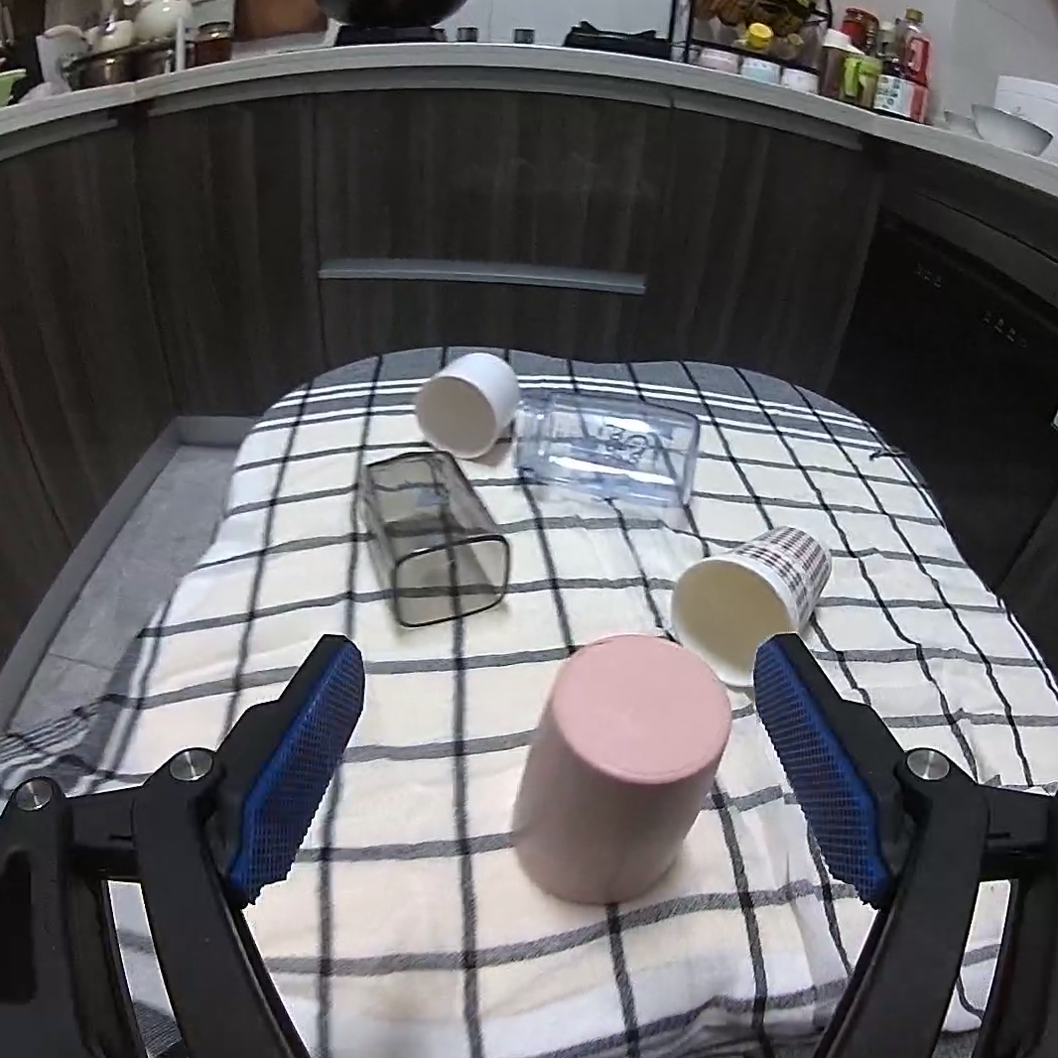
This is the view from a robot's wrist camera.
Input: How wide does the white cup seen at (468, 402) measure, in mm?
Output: To fit around the white cup seen at (468, 402), the fingers should spread 84 millimetres.
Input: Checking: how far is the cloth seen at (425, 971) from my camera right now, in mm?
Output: From the lens, the cloth seen at (425, 971) is about 178 millimetres away.
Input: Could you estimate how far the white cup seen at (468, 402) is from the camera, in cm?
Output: The distance between the lens and the white cup seen at (468, 402) is 44 centimetres.
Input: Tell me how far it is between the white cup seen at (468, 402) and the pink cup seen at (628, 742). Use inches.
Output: The 3D distance between the white cup seen at (468, 402) and the pink cup seen at (628, 742) comes to 12 inches.
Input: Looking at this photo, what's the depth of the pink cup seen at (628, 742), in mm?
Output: In camera coordinates, the pink cup seen at (628, 742) has a depth of 168 millimetres.
